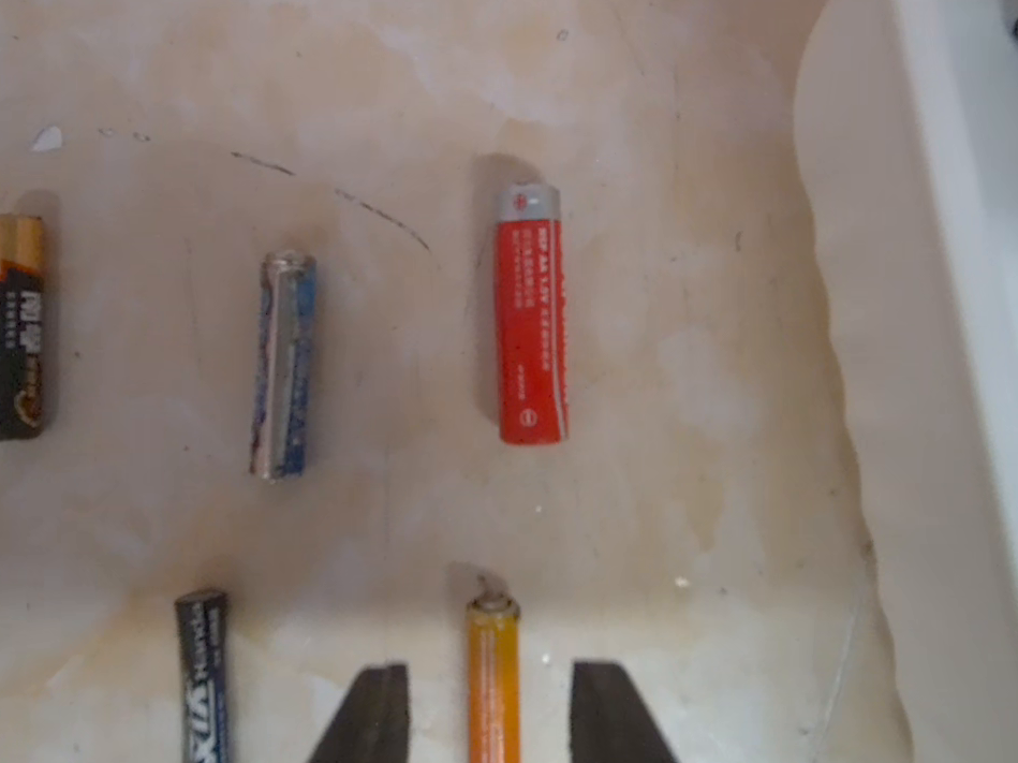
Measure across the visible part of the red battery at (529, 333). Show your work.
Actual size ≈ 4.7 cm
Edges: (525, 184), (533, 443)
Apparent size = √((533 - 525)² + (443 - 184)²) = 259 px
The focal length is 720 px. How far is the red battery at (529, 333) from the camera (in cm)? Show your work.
Distance = focal length · actual size / apparent size = 720 · 4.7 / 259 = 13.1 cm
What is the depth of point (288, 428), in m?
0.142
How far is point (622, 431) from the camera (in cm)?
14.9
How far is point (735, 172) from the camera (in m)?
0.154
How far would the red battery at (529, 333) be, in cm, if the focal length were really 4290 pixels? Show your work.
Distance = focal length · actual size / apparent size = 4290 · 4.7 / 259 = 77.8 cm
